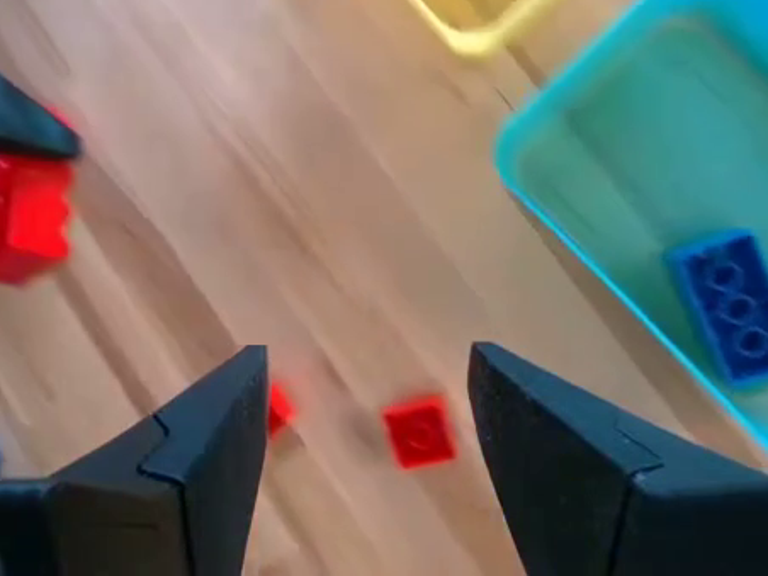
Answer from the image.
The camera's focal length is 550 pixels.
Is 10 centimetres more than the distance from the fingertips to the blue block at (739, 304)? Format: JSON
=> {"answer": false}
